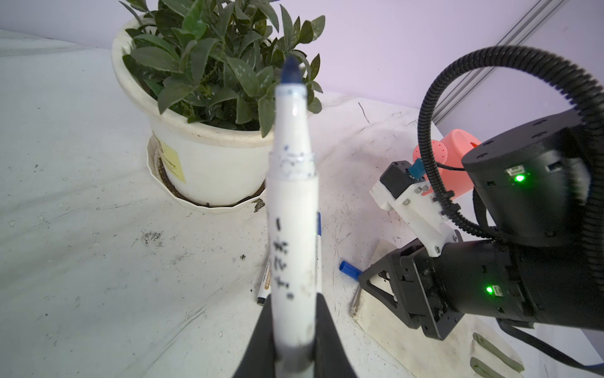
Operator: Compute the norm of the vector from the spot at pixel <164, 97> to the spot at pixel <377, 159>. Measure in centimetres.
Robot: Roughly 41 centimetres.
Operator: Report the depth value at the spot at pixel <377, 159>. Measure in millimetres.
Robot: Roughly 445 millimetres.
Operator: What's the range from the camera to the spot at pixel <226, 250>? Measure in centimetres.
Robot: Roughly 25 centimetres.
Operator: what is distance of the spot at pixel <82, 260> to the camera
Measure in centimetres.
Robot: Roughly 20 centimetres.
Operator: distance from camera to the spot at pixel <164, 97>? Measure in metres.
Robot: Roughly 0.12 metres.
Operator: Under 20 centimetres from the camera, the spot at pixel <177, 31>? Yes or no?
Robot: Yes.
